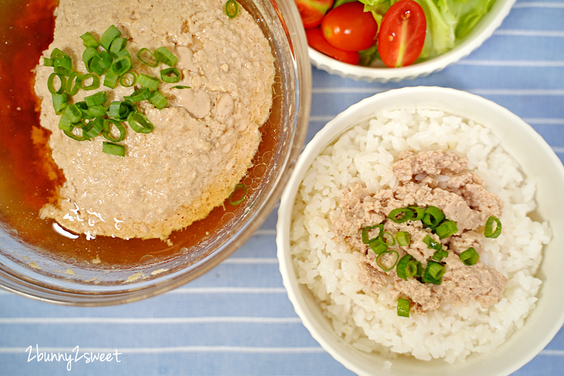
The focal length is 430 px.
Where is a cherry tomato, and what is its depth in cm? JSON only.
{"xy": [328, 48], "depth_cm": 17.8}
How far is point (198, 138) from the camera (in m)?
0.14
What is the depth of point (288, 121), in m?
0.15
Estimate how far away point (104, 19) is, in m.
0.14
